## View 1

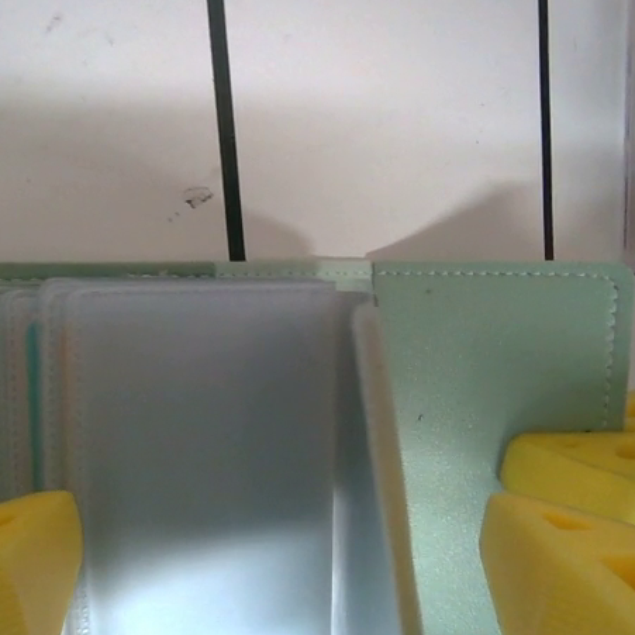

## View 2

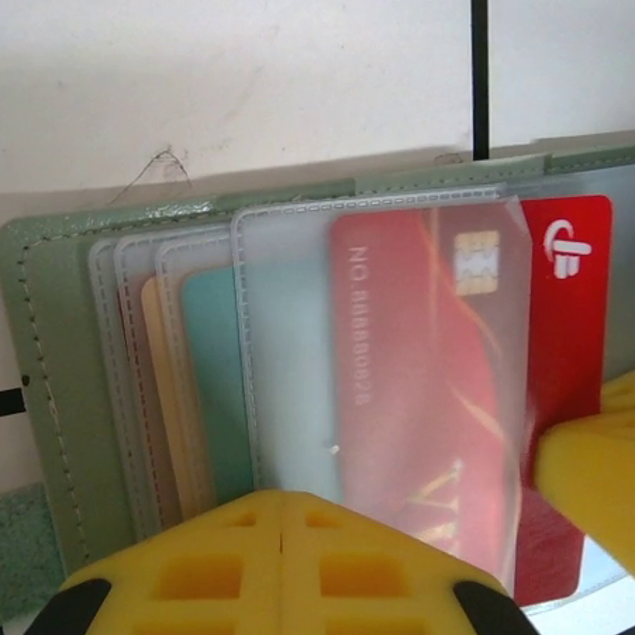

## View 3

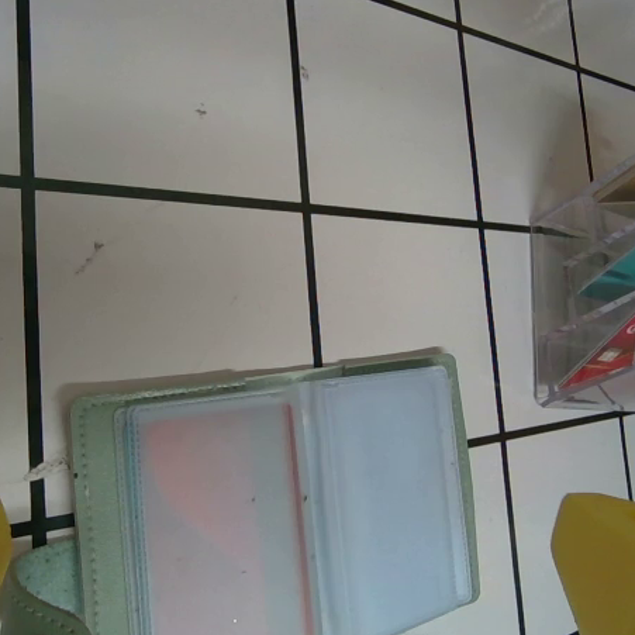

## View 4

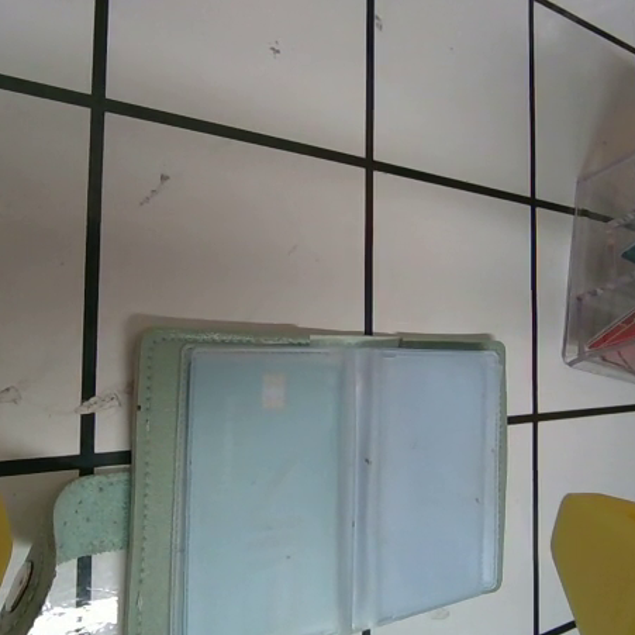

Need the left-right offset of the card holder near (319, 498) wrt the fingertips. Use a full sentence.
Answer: The off-center distance of the card holder near (319, 498) from the gripper centerline is 13 mm to the right.
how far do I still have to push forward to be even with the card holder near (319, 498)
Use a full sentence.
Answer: To be level with the card holder near (319, 498), the gripper must still advance 71 mm.
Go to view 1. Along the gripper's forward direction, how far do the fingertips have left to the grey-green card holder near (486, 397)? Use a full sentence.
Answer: The fingertips would draw level with the grey-green card holder near (486, 397) after a forward move of 44 mm.
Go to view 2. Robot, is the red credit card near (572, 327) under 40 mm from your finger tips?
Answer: no
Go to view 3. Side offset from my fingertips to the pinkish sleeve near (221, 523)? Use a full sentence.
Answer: I need to move sideways to line up with the pinkish sleeve near (221, 523), and the move is 19 mm to the left.
